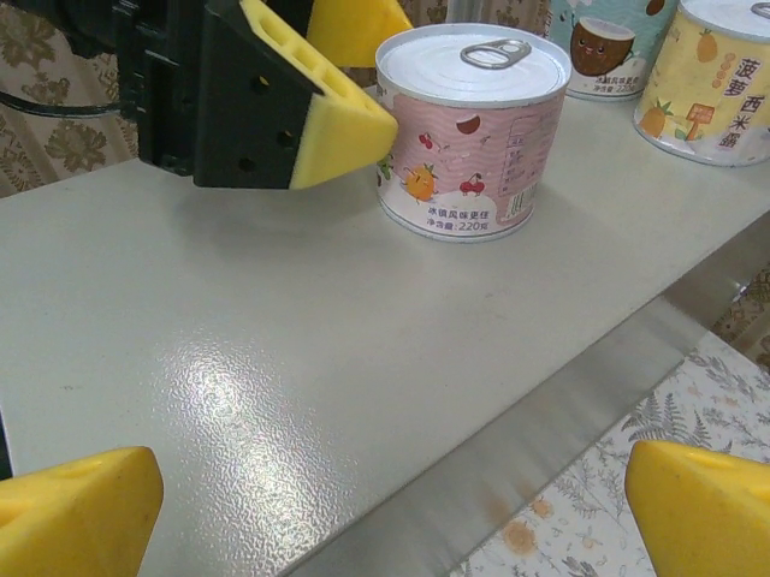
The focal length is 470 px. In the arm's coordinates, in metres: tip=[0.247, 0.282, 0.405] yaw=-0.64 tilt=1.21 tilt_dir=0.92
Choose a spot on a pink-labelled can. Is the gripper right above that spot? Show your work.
Pink-labelled can: pixel (474, 93)
Going straight down, the gripper lands at: (389, 531)
Offset right in the image ≈ 0.029 m
Offset up in the image ≈ 0.120 m
Image right, in the arm's axes = (cos(yaw), sin(yaw)) = (cos(-0.64), sin(-0.64)) = (0.802, -0.597)
Image up, in the arm's axes = (-sin(yaw), cos(yaw)) = (0.597, 0.802)
Move = offset right × image right + offset up × image up = 0.029 × (0.802, -0.597) + 0.120 × (0.597, 0.802) = (0.095, 0.079) m
Target = tip + move = (0.247, 0.282) + (0.095, 0.079) = (0.342, 0.361) m
Distance to move = √(0.095² + 0.079²) = 0.124 m
Lined up (within 0.02 m)? 0.124 ≥ 0.02, so no
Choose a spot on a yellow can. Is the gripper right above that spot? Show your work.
Yellow can: pixel (704, 105)
Going straight down, the gripper lands at: (389, 531)
Offset right in the image ≈ 0.159 m
Offset up in the image ≈ 0.185 m
Image right, in the arm's axes = (cos(yaw), sin(yaw)) = (cos(-0.64), sin(-0.64)) = (0.802, -0.597)
Image up, in the arm's axes = (-sin(yaw), cos(yaw)) = (0.597, 0.802)
Move = offset right × image right + offset up × image up = 0.159 × (0.802, -0.597) + 0.185 × (0.597, 0.802) = (0.238, 0.053) m
Target = tip + move = (0.247, 0.282) + (0.238, 0.053) = (0.485, 0.335) m
Distance to move = √(0.238² + 0.053²) = 0.244 m
Lined up (within 0.02 m)? 0.244 ≥ 0.02, so no
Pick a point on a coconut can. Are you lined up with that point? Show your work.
Coconut can: pixel (610, 39)
Going straight down, the gripper lands at: (389, 531)
Offset right in the image ≈ 0.128 m
Offset up in the image ≈ 0.246 m
Image right, in the arm's axes = (cos(yaw), sin(yaw)) = (cos(-0.64), sin(-0.64)) = (0.802, -0.597)
Image up, in the arm's axes = (-sin(yaw), cos(yaw)) = (0.597, 0.802)
Move = offset right × image right + offset up × image up = 0.128 × (0.802, -0.597) + 0.246 × (0.597, 0.802) = (0.250, 0.121) m
Target = tip + move = (0.247, 0.282) + (0.250, 0.121) = (0.497, 0.403) m
Distance to move = √(0.250² + 0.121²) = 0.278 m
Lined up (within 0.02 m)? 0.278 ≥ 0.02, so no
